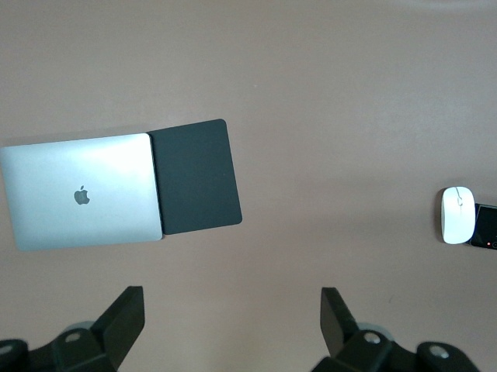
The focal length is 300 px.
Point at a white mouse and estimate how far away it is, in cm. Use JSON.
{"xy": [458, 201], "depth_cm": 56.6}
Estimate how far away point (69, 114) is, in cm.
58.6
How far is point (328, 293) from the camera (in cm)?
14.2
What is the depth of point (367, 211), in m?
0.59
